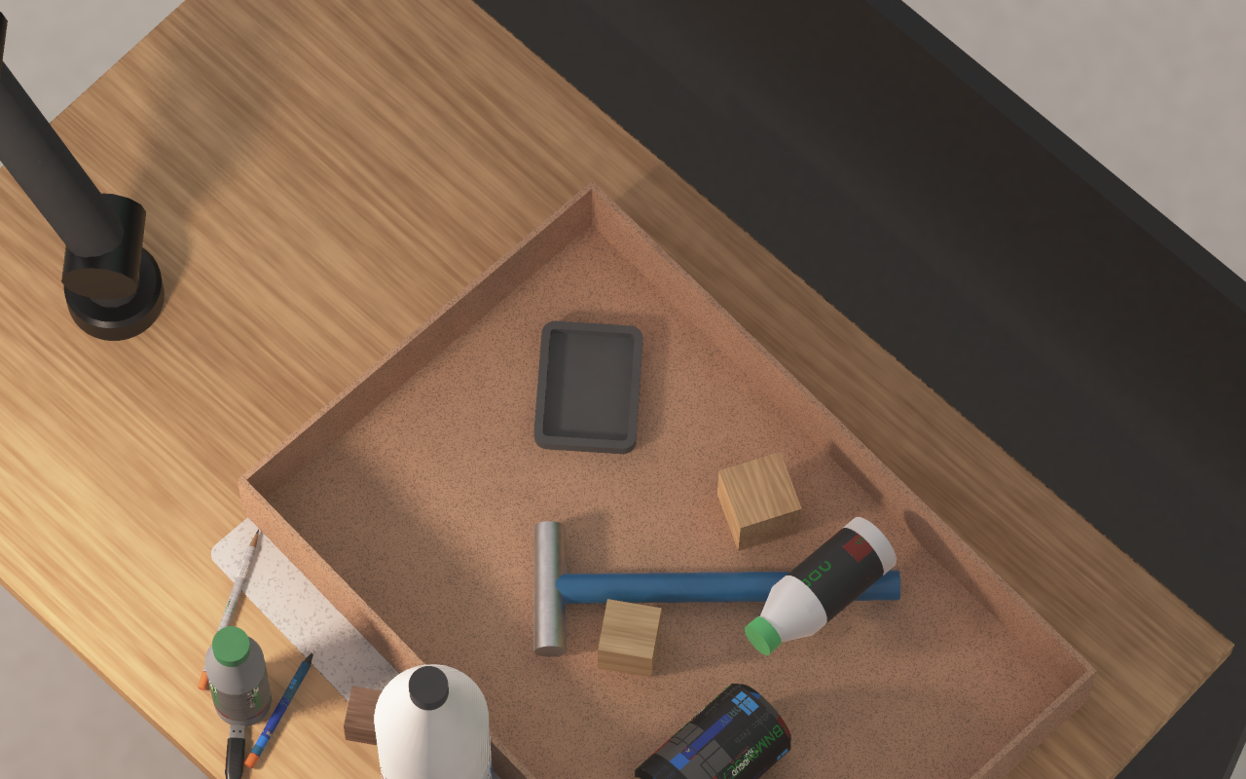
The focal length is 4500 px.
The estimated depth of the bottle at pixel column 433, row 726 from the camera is 3.42 metres.
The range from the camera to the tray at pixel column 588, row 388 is 3.82 metres.
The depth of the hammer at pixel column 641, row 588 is 3.72 metres.
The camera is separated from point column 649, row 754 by 3.69 metres.
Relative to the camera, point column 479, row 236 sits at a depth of 3.88 metres.
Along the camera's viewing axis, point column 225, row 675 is 3.61 metres out.
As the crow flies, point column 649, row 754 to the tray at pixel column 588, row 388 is 0.33 metres.
